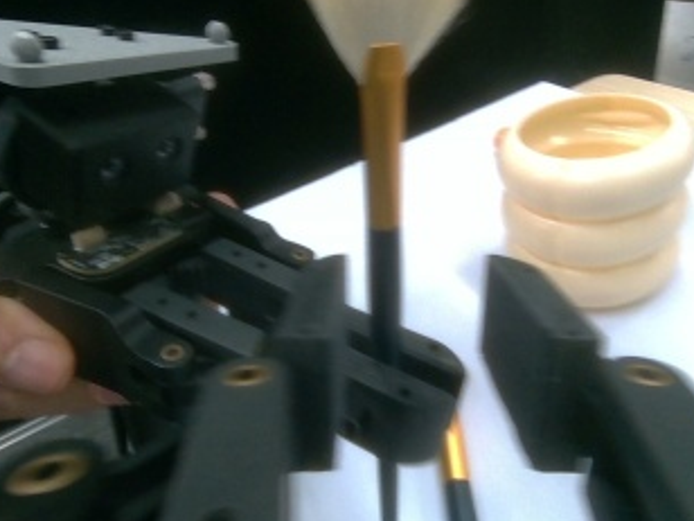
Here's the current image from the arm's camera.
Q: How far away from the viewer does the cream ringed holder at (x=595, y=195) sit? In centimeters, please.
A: About 23.3cm.
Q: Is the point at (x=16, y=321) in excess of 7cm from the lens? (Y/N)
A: Y.
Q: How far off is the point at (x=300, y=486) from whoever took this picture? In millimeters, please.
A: About 252mm.
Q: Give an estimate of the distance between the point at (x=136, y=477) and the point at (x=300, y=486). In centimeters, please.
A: About 20.9cm.
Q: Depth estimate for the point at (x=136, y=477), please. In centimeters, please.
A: About 6.3cm.
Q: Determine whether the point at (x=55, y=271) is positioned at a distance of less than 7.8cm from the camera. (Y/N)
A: N.
